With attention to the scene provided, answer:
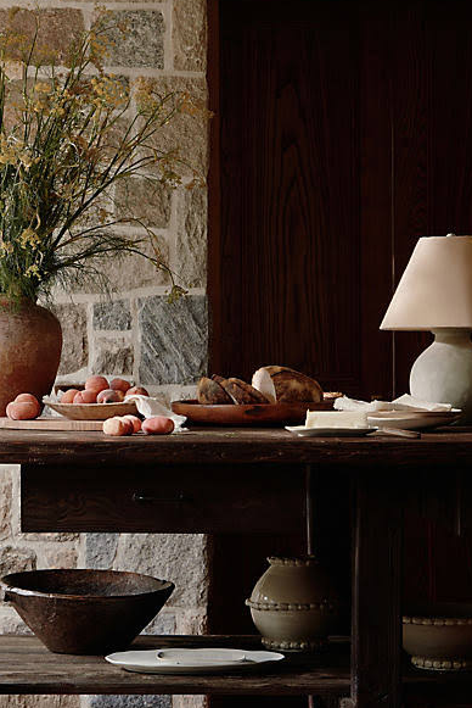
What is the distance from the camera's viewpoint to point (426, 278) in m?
3.32

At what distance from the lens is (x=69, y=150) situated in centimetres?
357

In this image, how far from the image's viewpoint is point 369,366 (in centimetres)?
458

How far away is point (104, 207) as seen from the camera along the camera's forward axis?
13.7 ft

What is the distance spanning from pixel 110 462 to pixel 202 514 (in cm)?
25

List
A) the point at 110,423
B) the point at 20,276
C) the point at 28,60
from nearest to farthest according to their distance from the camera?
the point at 110,423
the point at 20,276
the point at 28,60

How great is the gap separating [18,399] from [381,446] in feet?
2.96

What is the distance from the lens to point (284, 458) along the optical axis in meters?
2.76

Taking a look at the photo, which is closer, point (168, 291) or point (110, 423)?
point (110, 423)

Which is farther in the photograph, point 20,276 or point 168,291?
point 168,291

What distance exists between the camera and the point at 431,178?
15.1 ft

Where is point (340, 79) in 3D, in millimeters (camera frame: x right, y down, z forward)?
(345, -908, 4570)

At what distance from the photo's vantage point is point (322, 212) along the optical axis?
4576mm

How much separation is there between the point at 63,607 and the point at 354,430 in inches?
30.7

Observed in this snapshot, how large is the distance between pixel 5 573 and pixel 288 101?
1.79 metres

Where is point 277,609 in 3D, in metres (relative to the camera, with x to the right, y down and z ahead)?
(0.10, 0.59, 3.15)

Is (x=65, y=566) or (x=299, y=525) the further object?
(x=65, y=566)

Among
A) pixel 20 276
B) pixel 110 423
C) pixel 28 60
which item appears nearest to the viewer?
pixel 110 423

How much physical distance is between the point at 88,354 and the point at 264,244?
2.55 ft

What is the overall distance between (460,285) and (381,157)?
1388 mm

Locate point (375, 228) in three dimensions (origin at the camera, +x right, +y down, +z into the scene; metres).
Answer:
(0.46, -0.42, 4.58)

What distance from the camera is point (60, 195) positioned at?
11.3 feet

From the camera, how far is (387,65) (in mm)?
4584
